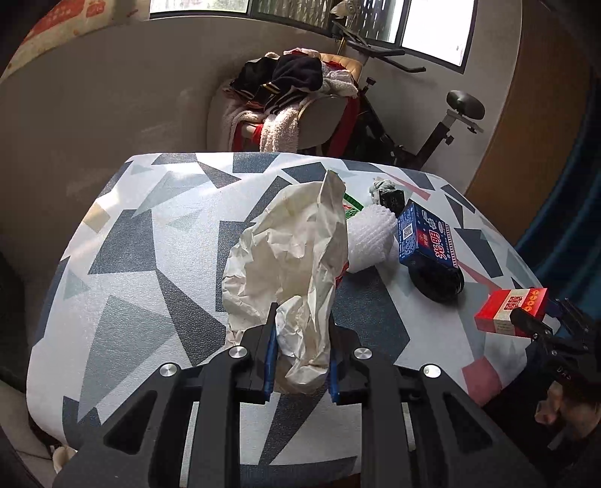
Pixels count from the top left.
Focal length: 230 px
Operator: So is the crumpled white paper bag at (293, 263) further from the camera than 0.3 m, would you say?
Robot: No.
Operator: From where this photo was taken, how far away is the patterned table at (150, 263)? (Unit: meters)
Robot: 0.248 m.
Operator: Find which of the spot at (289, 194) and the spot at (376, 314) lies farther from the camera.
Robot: The spot at (376, 314).
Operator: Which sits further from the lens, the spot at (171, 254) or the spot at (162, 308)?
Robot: The spot at (171, 254).
